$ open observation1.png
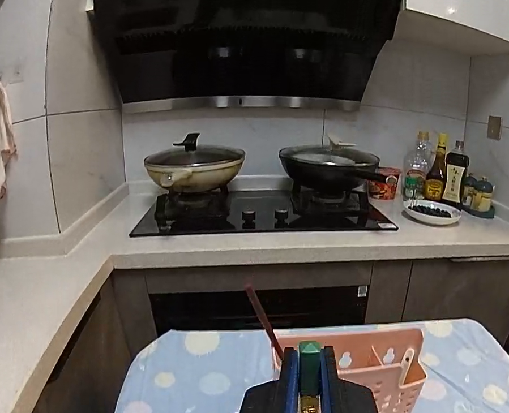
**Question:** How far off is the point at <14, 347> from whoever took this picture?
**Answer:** 45.7 cm.

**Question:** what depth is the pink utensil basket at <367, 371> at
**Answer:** 31.2 cm.

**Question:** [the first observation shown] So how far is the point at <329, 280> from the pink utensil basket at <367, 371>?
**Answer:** 56.9 cm.

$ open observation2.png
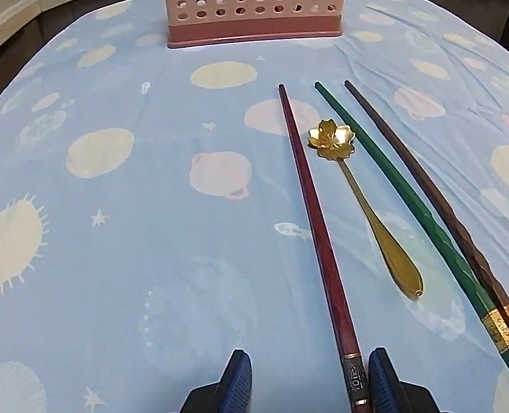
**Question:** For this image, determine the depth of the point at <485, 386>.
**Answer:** 10.4 cm.

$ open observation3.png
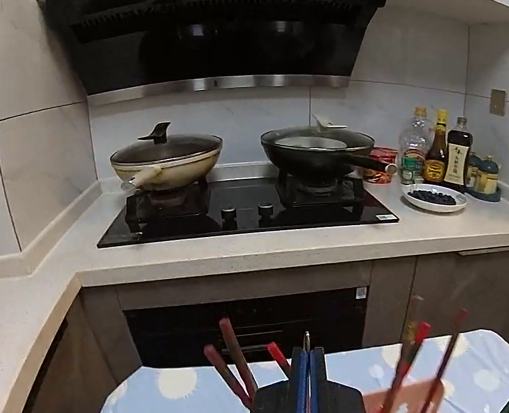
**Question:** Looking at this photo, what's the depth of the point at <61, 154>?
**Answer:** 92.9 cm.

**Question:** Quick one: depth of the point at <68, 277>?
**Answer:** 66.7 cm.

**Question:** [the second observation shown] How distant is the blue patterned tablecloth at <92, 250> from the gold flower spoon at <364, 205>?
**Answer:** 14.0 cm.

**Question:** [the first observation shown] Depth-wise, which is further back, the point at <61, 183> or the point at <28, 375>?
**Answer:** The point at <61, 183>.

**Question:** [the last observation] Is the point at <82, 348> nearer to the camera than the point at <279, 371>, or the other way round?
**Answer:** The point at <279, 371>.

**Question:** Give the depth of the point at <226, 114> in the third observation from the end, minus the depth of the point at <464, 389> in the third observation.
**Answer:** 92.0 cm.

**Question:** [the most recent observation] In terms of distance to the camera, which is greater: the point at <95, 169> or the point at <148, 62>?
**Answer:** The point at <95, 169>.

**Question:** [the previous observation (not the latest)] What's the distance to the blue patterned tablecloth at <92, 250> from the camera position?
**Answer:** 16.2 cm.

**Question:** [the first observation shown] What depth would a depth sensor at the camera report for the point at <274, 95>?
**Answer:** 123.2 cm.

